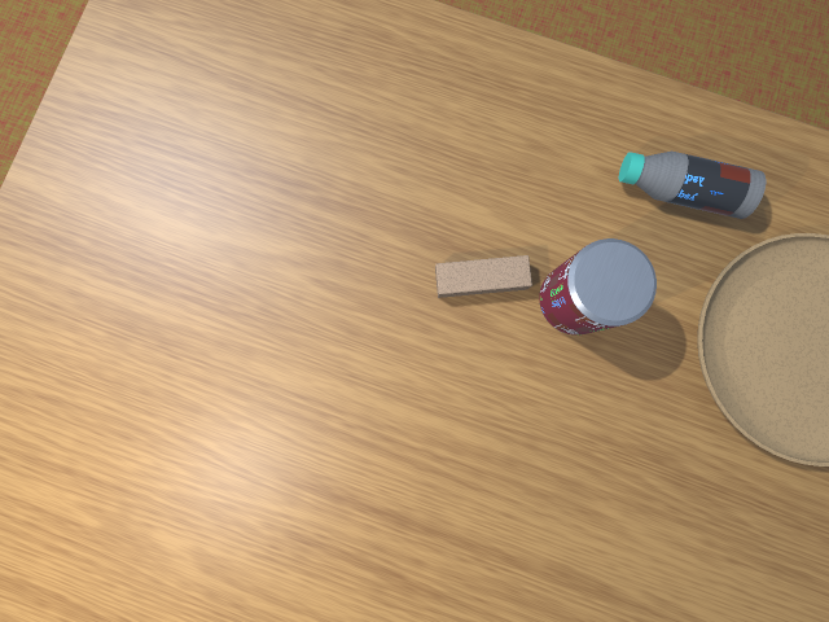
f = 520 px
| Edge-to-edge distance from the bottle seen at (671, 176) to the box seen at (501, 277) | 4.9 in |
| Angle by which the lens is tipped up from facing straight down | 7 deg |
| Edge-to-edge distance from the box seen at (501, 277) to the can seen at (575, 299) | 0.5 in |
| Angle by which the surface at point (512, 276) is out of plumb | 90 deg |
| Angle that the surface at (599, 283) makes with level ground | 0 deg |
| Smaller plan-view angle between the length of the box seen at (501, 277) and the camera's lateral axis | 5 deg |
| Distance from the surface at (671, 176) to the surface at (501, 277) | 7.5 in |
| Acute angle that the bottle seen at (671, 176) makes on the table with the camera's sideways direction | 13 deg |
